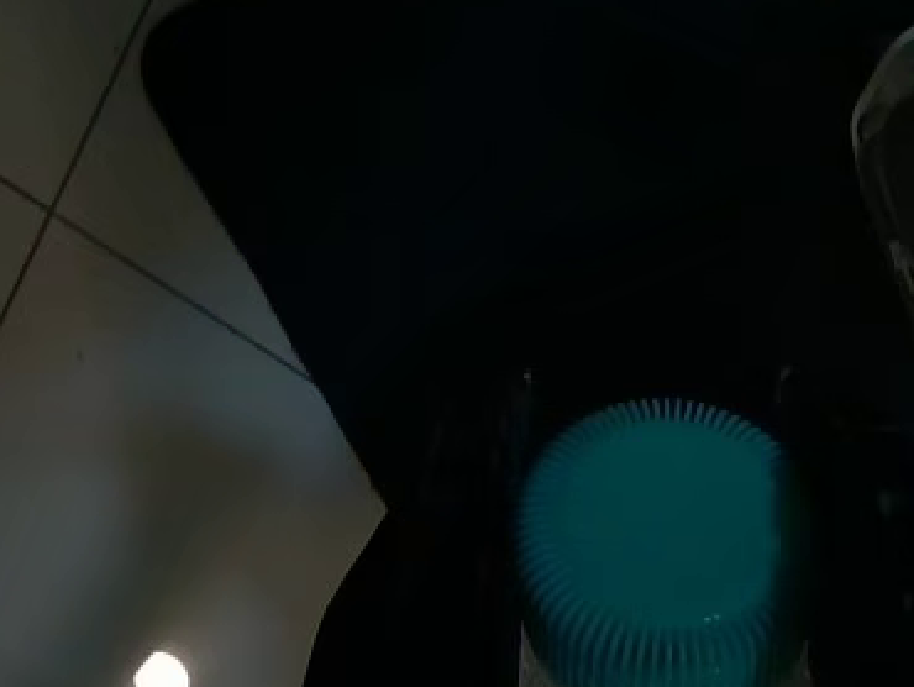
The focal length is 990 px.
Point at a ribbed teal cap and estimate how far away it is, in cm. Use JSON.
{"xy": [658, 512], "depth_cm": 8.9}
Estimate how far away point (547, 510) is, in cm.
8.9
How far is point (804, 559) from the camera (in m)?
0.087
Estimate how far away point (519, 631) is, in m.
0.087
